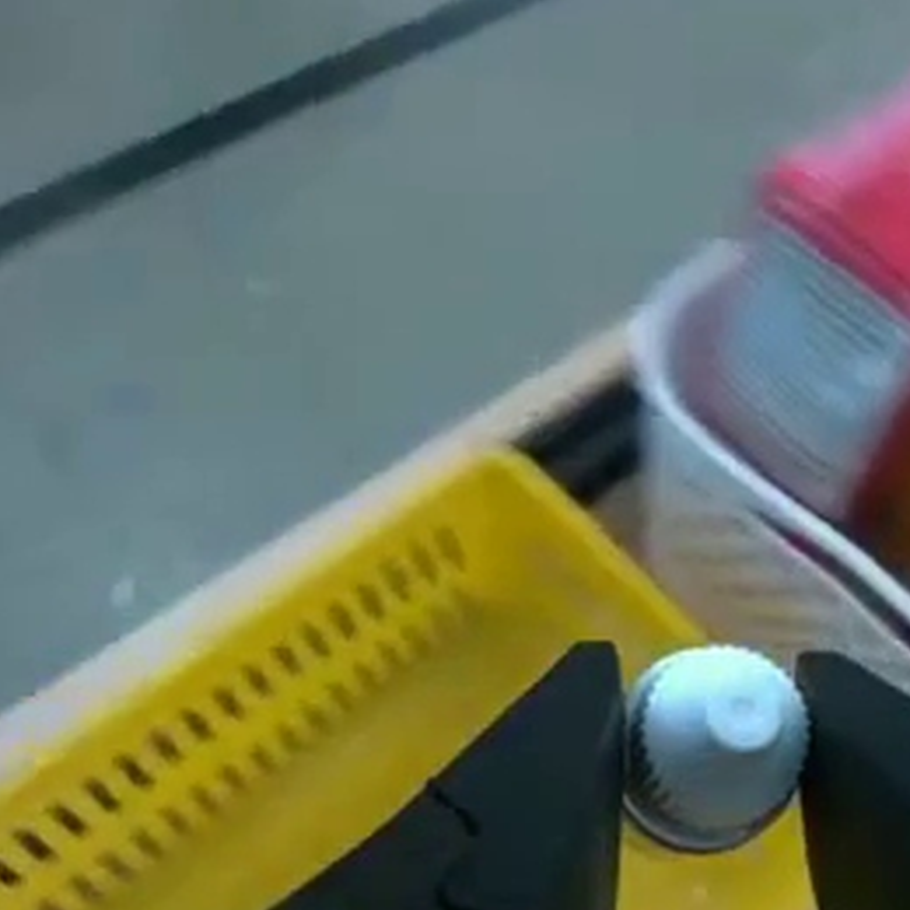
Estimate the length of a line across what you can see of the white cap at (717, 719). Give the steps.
True size ≈ 1.8 cm
Endpoints: (713, 853), (720, 646)
Size in the image = √((720 − 713)² + (853 − 646)²) = 207 px
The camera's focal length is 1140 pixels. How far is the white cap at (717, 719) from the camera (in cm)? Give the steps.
Depth = focal length × true size / size in the image = 1140 × 1.8 / 207 = 9.9 cm
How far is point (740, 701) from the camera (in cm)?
9.2
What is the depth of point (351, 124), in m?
1.58
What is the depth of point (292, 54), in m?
1.66
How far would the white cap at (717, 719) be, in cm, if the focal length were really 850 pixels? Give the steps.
Depth = focal length × true size / size in the image = 850 × 1.8 / 207 = 7.4 cm
